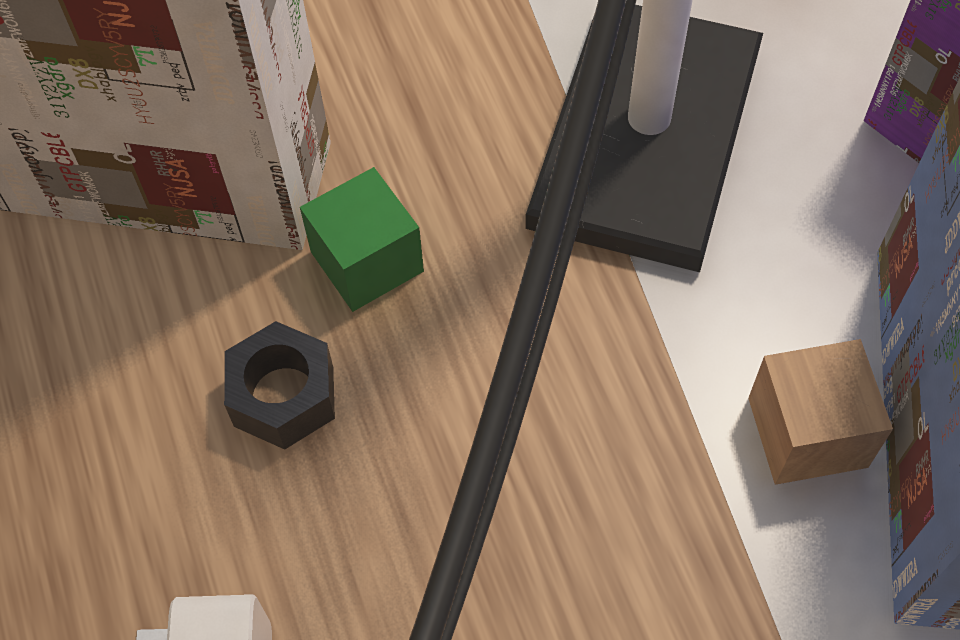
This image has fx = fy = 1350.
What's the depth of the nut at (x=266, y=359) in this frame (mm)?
514 millimetres
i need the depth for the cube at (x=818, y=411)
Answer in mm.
472 millimetres
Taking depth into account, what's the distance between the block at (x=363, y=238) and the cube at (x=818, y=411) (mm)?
179 millimetres
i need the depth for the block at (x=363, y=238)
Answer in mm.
512 millimetres
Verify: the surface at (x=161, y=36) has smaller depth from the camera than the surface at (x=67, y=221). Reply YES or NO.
YES
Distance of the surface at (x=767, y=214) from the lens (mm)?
553 millimetres
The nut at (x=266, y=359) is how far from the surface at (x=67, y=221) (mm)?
114 millimetres
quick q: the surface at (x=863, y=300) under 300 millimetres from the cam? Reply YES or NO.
NO
